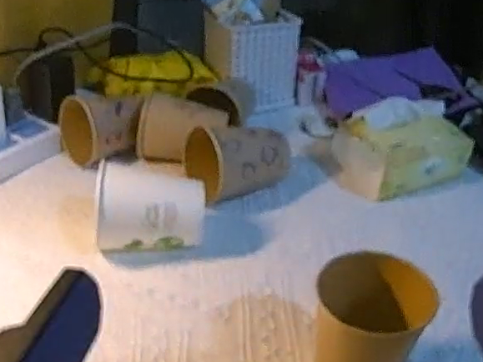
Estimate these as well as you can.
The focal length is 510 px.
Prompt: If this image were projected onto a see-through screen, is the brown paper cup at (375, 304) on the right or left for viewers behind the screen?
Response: left

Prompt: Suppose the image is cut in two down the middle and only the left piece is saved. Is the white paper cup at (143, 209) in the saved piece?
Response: yes

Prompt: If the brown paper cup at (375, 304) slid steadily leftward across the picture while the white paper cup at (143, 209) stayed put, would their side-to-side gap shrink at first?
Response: yes

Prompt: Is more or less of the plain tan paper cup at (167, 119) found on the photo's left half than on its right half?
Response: more

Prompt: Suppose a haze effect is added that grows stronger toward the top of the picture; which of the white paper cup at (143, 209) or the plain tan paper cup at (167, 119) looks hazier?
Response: the plain tan paper cup

